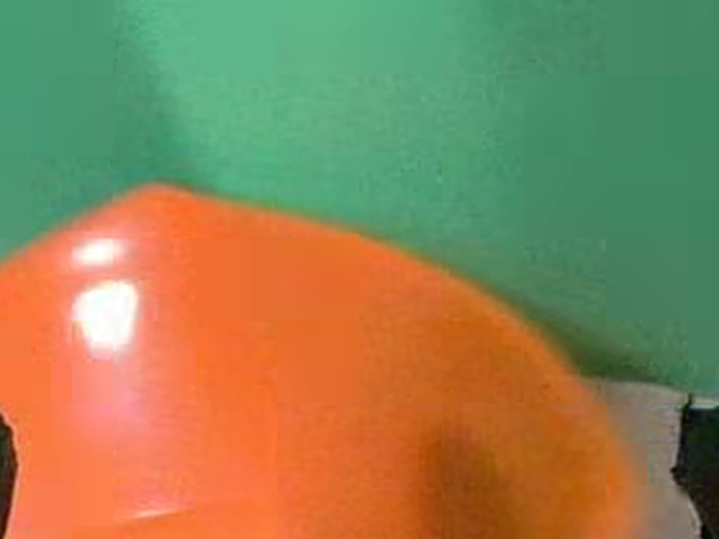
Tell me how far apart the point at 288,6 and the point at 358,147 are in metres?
0.03

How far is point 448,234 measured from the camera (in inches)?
8.56

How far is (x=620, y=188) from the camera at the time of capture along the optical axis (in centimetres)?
19.3

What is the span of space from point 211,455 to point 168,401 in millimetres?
16

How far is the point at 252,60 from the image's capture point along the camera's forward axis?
21.3 centimetres

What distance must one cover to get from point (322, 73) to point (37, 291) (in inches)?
3.63

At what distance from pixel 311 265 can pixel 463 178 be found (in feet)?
0.15

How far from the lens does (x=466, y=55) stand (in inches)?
7.44

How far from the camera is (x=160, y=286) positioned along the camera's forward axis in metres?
0.24

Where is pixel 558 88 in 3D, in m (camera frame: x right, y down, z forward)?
(0.034, -0.031, 0.185)

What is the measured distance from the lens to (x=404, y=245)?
0.23 metres

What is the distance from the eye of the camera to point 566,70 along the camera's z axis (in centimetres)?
18.2

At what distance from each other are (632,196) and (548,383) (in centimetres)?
3.9

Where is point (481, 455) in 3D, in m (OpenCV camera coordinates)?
(0.025, 0.039, 0.214)

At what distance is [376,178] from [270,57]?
0.03 metres

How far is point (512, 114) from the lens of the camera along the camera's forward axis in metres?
0.19

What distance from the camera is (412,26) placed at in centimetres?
19.0

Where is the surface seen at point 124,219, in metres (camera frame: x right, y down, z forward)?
(-0.057, -0.012, 0.247)
